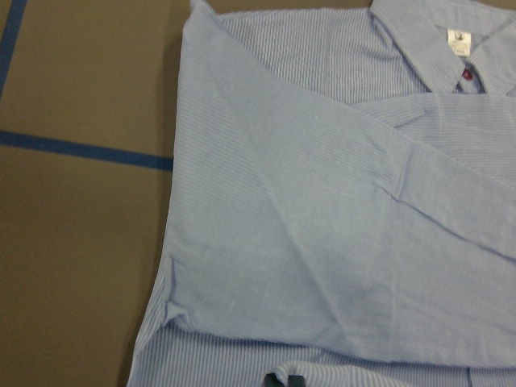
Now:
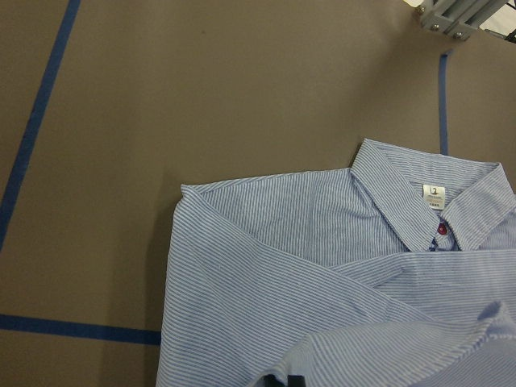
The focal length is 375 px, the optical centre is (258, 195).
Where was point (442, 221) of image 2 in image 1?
[467, 66]
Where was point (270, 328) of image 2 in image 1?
[287, 160]
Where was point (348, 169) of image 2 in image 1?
[367, 8]
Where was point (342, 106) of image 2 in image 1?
out of view
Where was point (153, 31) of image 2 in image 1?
out of view
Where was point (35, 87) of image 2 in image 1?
out of view
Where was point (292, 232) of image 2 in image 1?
[308, 69]
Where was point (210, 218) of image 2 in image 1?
[220, 48]
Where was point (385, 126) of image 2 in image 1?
out of view
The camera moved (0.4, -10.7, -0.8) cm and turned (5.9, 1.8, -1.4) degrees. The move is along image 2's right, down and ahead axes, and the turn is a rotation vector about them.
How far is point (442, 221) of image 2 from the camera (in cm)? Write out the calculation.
In image 1: (467, 66)
Lens distortion: small
Without the rotation = (467, 66) rotated by (-5.9, -1.8, 1.4) degrees = (449, 114)
Shift in y = 114 - 221 = -107 px
Pixels from centre = 114 - 195 = -81 px
Depth = (focal length * move down - pixels from centre * move ahead) / shift = (375 * (-10.7) - (-81) * (-0.8)) / (-107) = (-4012.5 - 64.8) / (-107) = -4077.3 / (-107) = 38.1 cm
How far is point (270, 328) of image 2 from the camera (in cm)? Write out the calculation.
In image 1: (287, 160)
Lens distortion: small
Without the rotation = (287, 160) rotated by (-5.9, -1.8, 1.4) degrees = (275, 199)
Shift in y = 199 - 328 = -129 px
Pixels from centre = 199 - 195 = 4 px
Depth = (focal length * move down - pixels from centre * move ahead) / shift = (375 * (-10.7) - 4 * (-0.8)) / (-129) = (-4012.5 - (-3.2)) / (-129) = -4009.3 / (-129) = 31.1 cm
